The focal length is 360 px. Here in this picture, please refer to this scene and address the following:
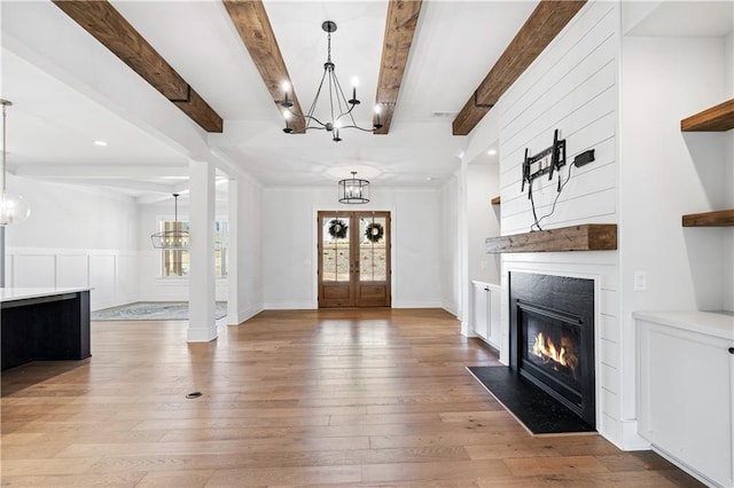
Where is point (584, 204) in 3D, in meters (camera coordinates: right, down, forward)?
(1.53, -0.28, 2.54)

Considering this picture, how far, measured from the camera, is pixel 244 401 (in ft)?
9.91

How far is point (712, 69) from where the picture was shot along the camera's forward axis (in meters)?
2.24

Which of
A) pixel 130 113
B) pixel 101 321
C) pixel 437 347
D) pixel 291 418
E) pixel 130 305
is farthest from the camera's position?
pixel 130 305

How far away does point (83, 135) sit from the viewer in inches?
198

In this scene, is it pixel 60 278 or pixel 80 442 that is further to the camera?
pixel 60 278

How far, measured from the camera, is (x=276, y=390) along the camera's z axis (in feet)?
10.7

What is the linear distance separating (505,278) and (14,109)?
18.9 ft

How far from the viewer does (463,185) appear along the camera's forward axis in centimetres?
539

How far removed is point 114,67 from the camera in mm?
3123

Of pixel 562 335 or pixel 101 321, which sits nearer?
pixel 562 335

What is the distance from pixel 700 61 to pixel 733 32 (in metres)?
0.21

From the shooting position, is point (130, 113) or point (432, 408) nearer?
point (432, 408)

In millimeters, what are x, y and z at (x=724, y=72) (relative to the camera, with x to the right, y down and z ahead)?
(2216, -1064, 2242)

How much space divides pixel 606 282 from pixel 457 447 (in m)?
1.43

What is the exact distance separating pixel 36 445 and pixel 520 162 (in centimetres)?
437

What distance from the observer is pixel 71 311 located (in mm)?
4324

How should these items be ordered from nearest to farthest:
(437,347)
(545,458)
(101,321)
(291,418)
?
1. (545,458)
2. (291,418)
3. (437,347)
4. (101,321)

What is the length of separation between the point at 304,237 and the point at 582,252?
6328 millimetres

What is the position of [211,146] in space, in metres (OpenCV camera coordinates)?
(-2.16, -1.37, 5.04)

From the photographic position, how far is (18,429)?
101 inches

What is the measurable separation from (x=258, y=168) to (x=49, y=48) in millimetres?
3905

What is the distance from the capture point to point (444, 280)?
26.2ft
